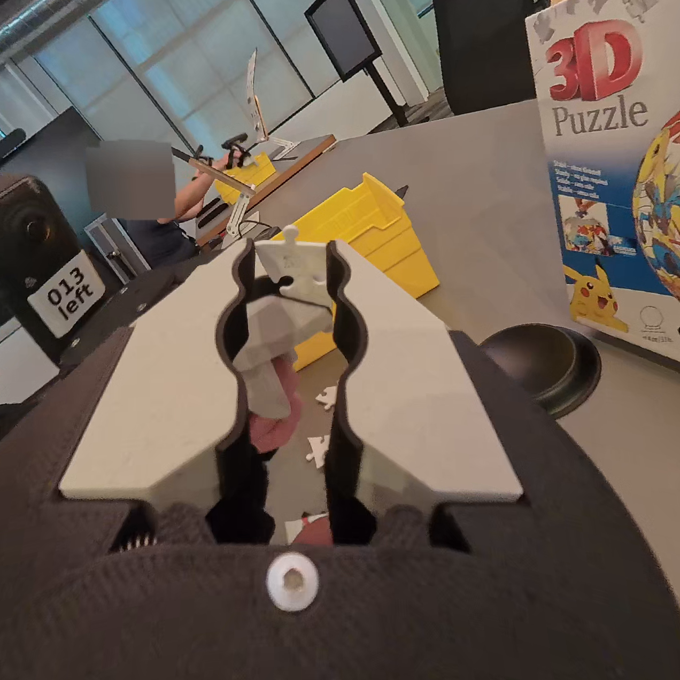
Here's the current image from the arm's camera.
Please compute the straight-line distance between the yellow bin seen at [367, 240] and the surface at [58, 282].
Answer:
They're about 283 millimetres apart.
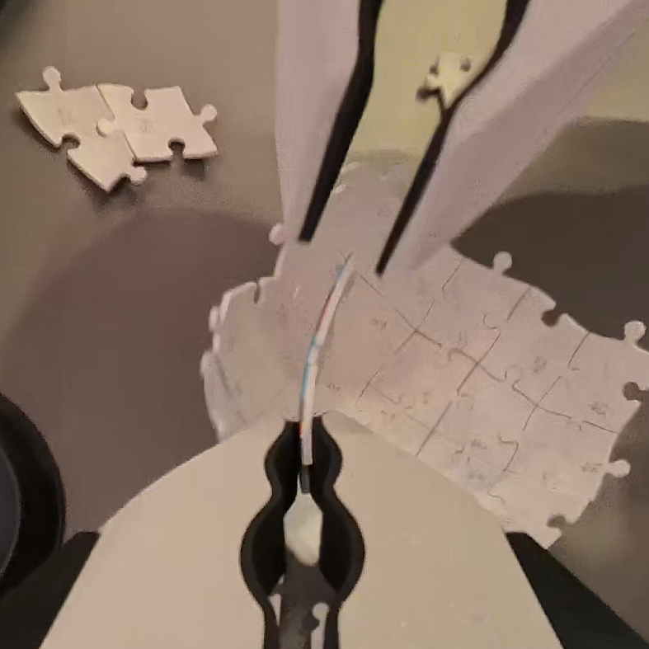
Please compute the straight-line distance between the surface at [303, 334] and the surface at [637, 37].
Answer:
They're about 233 millimetres apart.
